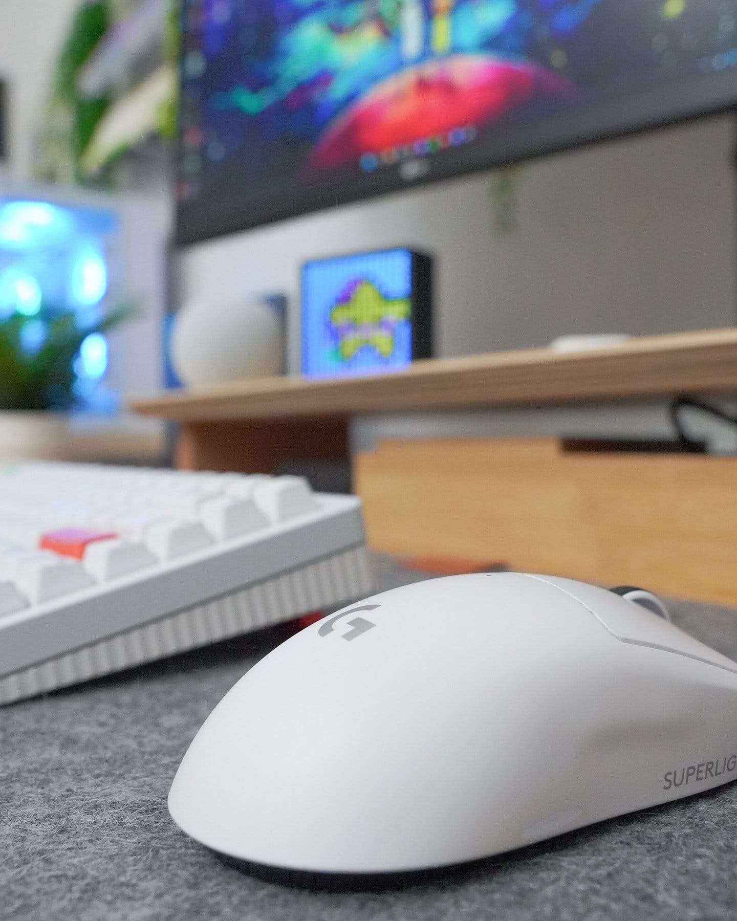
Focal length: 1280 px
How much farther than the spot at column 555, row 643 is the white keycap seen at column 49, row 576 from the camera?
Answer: ~5.6 centimetres
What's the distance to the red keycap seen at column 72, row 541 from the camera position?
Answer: ~35.0 centimetres
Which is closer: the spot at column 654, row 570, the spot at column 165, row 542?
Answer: The spot at column 165, row 542
